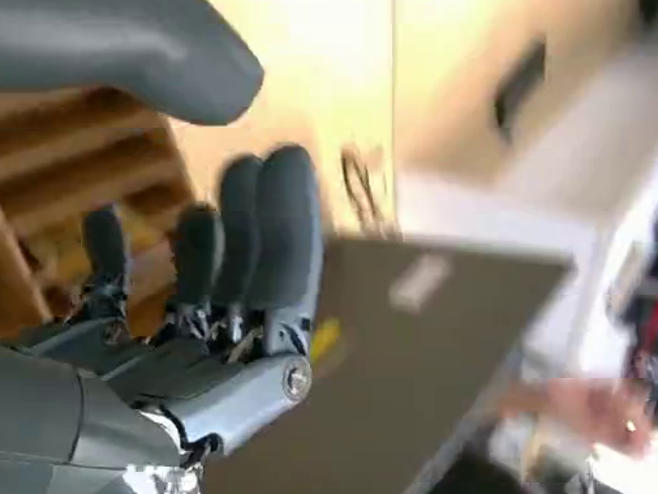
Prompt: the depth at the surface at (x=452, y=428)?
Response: It's about 35.9 centimetres away.

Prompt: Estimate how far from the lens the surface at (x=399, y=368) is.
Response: Depth: 41.9 centimetres.

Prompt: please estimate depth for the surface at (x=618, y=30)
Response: 130.6 centimetres from the camera.

